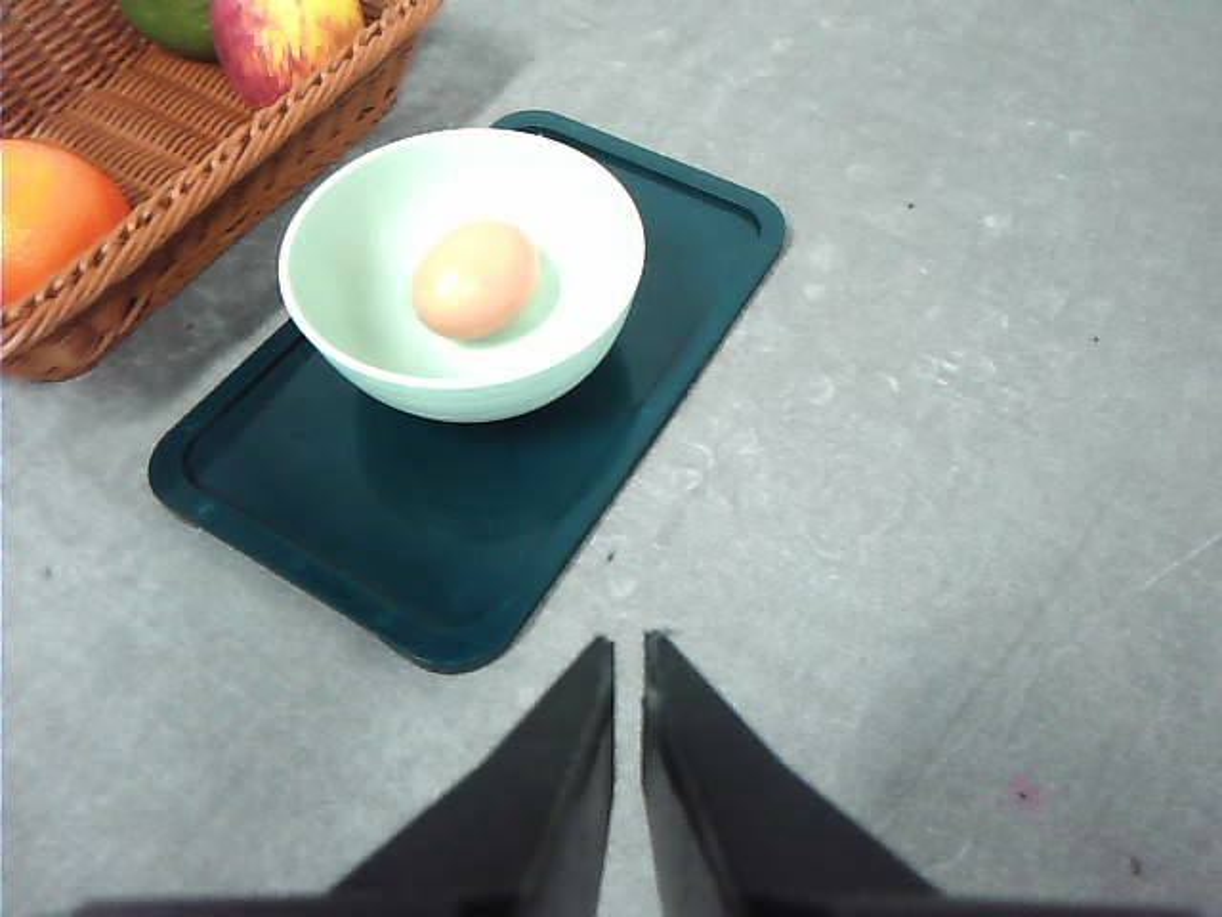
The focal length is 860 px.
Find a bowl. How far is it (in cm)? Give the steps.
Position in the image: (358, 237)
Edge pixels: (295, 214), (621, 323)
Span in the image = √((621 - 295)² + (323 - 214)²) = 344 px
True span ≈ 13.4 cm
Distance from the camera = focal length × true span / span in the image = 860 × 13.4 / 344 = 33.5 cm
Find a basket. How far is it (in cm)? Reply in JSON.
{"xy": [201, 163], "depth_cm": 34.9}
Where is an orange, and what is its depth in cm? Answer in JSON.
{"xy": [62, 201], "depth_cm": 33.6}
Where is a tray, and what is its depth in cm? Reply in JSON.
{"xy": [434, 530], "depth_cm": 32.7}
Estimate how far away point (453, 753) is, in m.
0.287
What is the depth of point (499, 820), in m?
0.077
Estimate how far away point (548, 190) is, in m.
0.359
